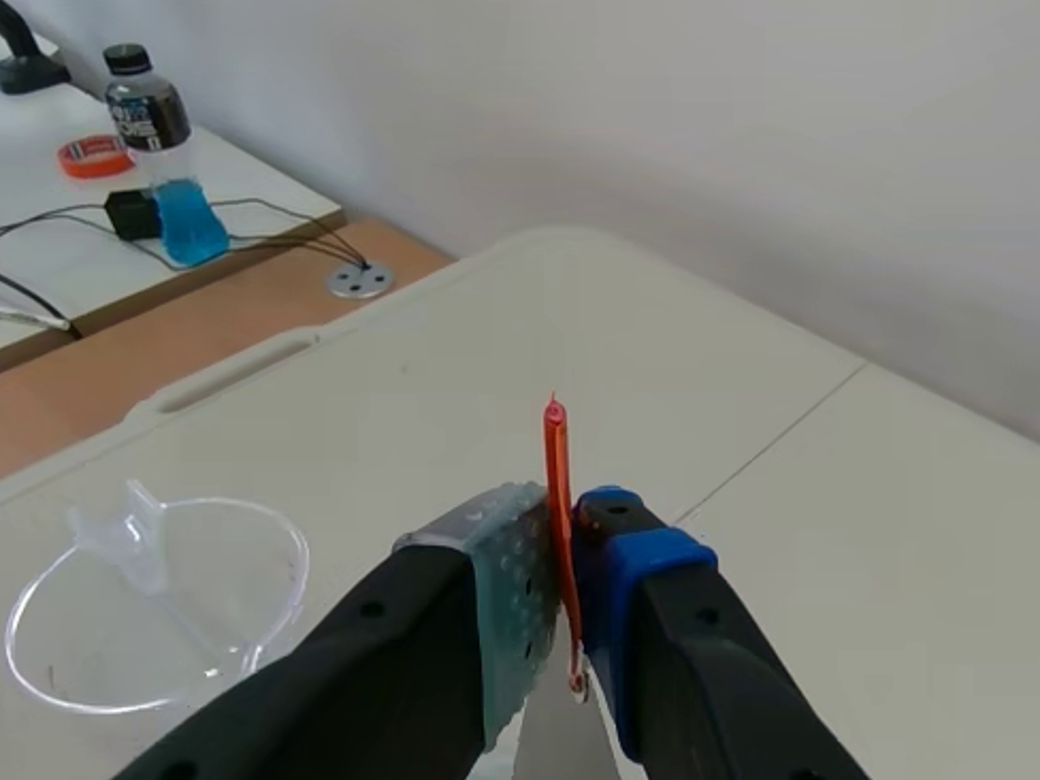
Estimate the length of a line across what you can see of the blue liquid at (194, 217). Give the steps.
True span ~ 6.2 cm
Edges: (162, 234), (212, 209)
Span in the image = sqrt((212 - 162)**2 + (234 - 209)**2) = 56 px
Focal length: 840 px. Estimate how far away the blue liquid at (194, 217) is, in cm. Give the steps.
Depth = focal length * true span / span in the image = 840 * 6.2 / 56 = 93.0 cm
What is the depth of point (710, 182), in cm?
69.0
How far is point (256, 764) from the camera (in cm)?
6.5
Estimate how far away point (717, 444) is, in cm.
46.1
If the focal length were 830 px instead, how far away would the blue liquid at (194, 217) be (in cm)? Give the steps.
Depth = focal length * true span / span in the image = 830 * 6.2 / 56 = 91.9 cm
